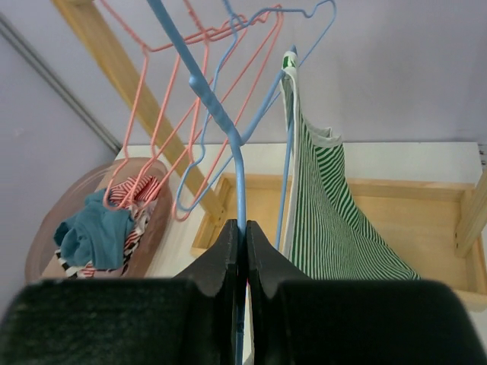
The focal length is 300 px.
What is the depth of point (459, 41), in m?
0.536
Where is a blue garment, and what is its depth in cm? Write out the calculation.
Pixel: (93, 235)
Edge pixels: (71, 265), (125, 209)
Apparent size = sqrt((125 - 71)^2 + (265 - 209)^2) = 78 px
Physical size ≈ 19.3 cm
Depth = focal length * physical size / apparent size = 300 * 19.3 / 78 = 74.2 cm
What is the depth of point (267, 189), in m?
0.792
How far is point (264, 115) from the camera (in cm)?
81.6
